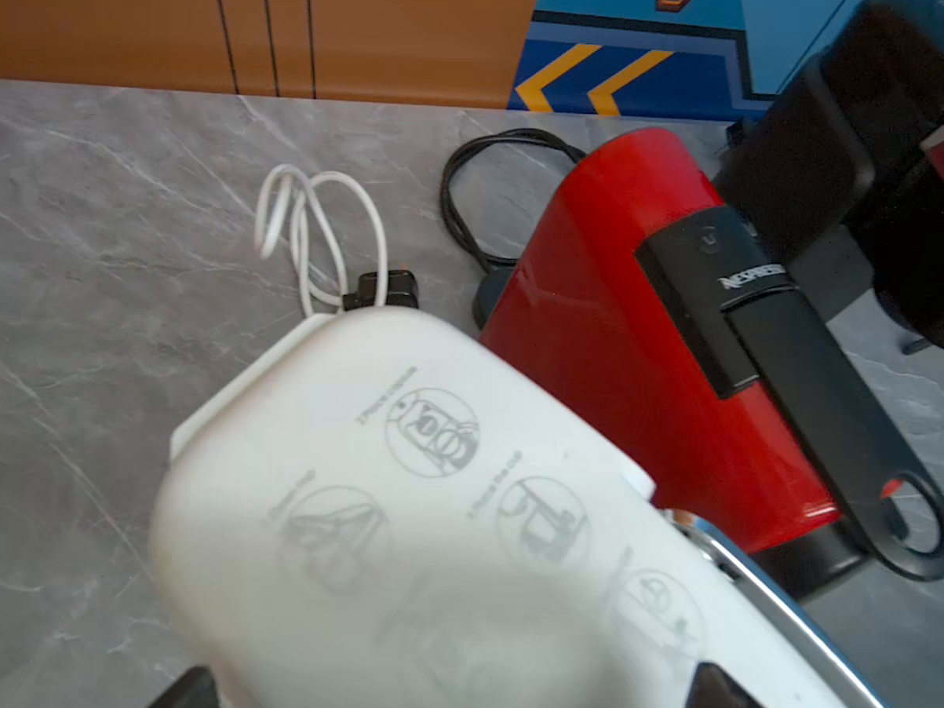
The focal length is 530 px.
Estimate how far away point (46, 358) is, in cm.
36.0
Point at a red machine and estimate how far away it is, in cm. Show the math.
Pixel: (648, 315)
Endpoints: (550, 204), (849, 571)
Apparent size = sqrt((849 - 550)^2 + (571 - 204)^2) = 473 px
Physical size ≈ 20.1 cm
Depth = focal length * physical size / apparent size = 530 * 20.1 / 473 = 22.5 cm
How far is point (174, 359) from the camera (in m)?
0.374
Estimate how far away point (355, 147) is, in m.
0.493
